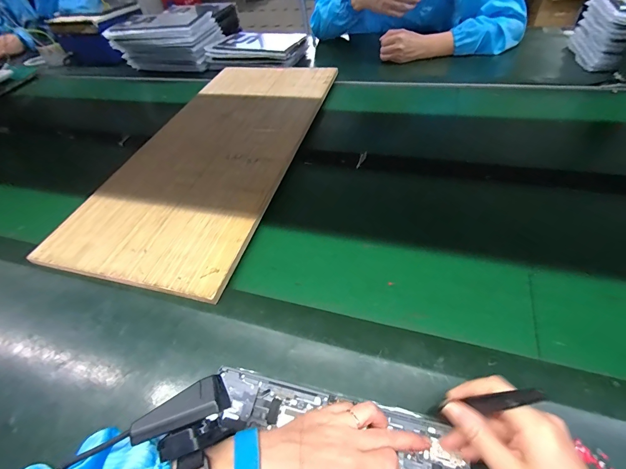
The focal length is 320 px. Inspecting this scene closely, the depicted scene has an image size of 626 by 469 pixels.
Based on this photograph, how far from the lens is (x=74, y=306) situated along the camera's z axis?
458mm

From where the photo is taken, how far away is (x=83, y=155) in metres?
0.929

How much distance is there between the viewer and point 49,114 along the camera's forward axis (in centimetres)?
99.8

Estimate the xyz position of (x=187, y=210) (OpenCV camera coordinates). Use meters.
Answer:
(-0.212, -0.041, 0.538)

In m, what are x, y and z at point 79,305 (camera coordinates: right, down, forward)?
(-0.338, 0.103, 0.458)

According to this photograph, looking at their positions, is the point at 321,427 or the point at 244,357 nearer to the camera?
the point at 321,427

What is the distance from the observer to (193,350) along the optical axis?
0.395 metres

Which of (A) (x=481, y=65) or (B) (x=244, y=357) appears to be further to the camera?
(A) (x=481, y=65)

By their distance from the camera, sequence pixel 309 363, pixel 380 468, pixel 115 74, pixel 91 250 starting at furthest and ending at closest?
1. pixel 115 74
2. pixel 91 250
3. pixel 309 363
4. pixel 380 468

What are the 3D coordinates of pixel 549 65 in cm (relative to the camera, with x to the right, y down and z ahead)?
(61.9, -44.4, 83.2)

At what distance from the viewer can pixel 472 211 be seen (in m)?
0.581

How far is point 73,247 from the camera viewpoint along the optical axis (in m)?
0.519

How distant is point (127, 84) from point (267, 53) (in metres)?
0.557

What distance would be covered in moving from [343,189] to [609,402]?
45.5cm

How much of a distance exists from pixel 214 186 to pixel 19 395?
14.99 inches

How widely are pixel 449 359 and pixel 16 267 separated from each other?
0.668m

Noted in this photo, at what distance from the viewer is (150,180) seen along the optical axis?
23.53 inches

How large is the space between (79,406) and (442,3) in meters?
1.232

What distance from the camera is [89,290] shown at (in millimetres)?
472

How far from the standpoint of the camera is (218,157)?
2.010ft

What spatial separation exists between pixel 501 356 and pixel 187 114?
76.5 cm

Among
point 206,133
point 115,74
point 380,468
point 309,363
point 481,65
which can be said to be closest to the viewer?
point 380,468
